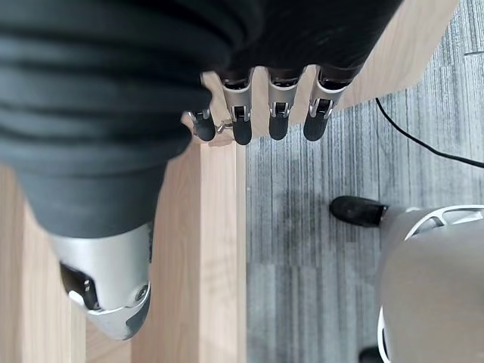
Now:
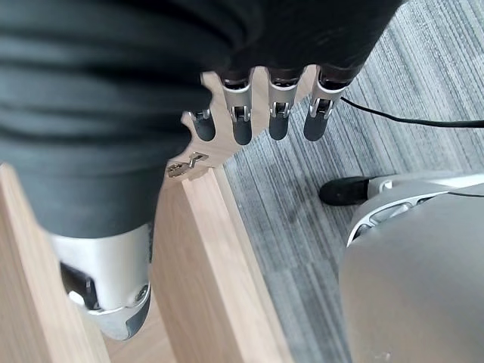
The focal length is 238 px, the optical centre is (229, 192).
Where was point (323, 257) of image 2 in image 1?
[311, 265]
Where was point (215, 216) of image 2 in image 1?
[221, 190]
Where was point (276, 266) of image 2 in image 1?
[262, 258]
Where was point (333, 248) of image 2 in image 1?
[325, 260]
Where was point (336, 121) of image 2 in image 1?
[372, 141]
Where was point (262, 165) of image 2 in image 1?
[285, 158]
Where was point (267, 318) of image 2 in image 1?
[237, 304]
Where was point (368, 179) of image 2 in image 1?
[383, 206]
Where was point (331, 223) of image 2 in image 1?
[331, 235]
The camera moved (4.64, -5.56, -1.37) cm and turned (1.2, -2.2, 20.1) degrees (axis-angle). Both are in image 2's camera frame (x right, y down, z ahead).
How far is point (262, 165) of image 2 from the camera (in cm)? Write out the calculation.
In image 1: (285, 158)
Lens distortion: small
Without the rotation = (285, 158) rotated by (-1.2, 2.2, -20.1) degrees = (280, 144)
Shift in y = 144 - 165 = -21 px
Pixels from centre = 144 - 192 = -48 px
Depth = (focal length * move down - pixels from centre * move ahead) / shift = (238 * (-5.56) - (-48) * (-1.37)) / (-21) = (-1323.28 - 65.76) / (-21) = -1389.04 / (-21) = 66.1 cm
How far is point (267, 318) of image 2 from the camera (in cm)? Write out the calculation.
In image 1: (237, 304)
Lens distortion: small
Without the rotation = (237, 304) rotated by (-1.2, 2.2, -20.1) degrees = (286, 299)
Shift in x = 286 - 267 = 19 px
Pixels from centre = 286 - 229 = 57 px
Depth = (focal length * move right - pixels from centre * move ahead) / shift = (238 * 4.64 - 57 * (-1.37)) / 19 = (1104.32 - (-78.09)) / 19 = 1182.41 / 19 = 62.2 cm
